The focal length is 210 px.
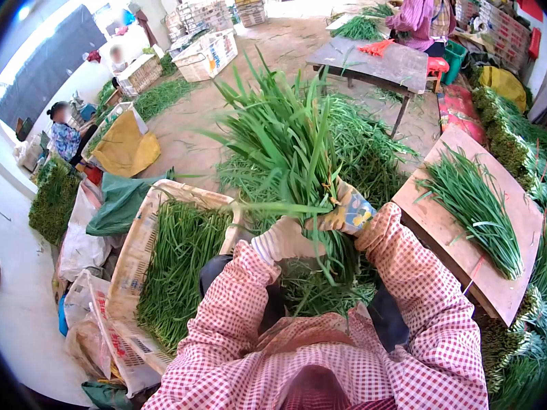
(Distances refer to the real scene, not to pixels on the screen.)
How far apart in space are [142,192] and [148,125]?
999mm

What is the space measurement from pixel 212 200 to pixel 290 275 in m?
0.433

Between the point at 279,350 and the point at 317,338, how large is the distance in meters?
0.078

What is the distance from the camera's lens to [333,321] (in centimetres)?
40.2

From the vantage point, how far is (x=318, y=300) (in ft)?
2.314

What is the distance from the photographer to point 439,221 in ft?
1.406

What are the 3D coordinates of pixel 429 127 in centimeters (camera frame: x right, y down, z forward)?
(98.4, -48.9, 99.4)

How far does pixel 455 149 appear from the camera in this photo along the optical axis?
0.493 meters

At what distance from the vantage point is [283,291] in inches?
32.25

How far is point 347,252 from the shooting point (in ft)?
1.172

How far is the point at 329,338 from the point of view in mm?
330

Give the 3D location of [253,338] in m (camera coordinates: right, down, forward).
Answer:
(-0.039, 0.244, 0.329)

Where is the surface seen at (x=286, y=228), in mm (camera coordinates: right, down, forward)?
(21, 37, 332)

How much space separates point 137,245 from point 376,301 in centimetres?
88.6

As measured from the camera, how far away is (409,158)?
3.132 ft

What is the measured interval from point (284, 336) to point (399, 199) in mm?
443

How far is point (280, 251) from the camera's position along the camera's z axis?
1.055 ft

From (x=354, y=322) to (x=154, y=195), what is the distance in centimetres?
86.4
